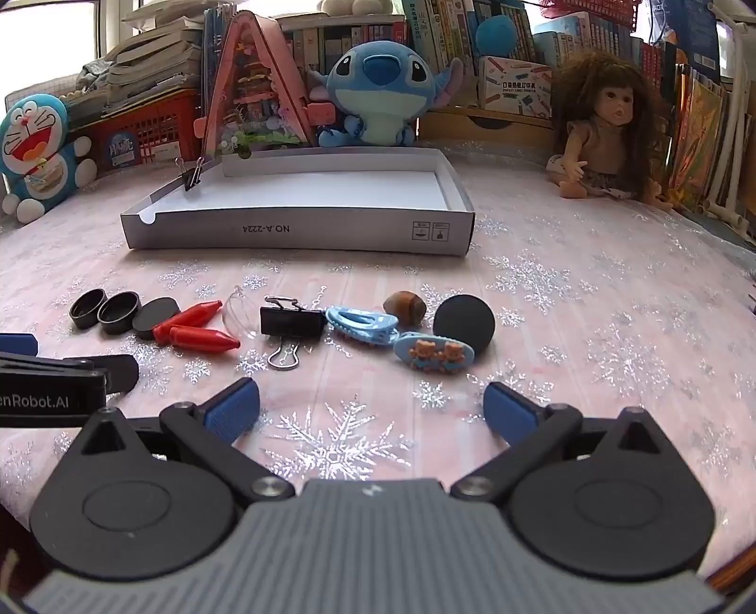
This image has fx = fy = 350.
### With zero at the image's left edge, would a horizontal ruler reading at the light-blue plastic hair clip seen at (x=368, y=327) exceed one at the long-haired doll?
no

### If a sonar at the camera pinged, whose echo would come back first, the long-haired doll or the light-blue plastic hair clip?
the light-blue plastic hair clip

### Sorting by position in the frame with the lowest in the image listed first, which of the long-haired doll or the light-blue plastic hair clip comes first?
the light-blue plastic hair clip

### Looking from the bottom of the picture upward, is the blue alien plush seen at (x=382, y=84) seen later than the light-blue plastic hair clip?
yes

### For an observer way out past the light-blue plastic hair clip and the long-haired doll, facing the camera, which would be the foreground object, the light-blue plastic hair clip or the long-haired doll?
the long-haired doll

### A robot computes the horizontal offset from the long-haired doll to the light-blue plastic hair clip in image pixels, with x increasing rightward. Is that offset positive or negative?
negative

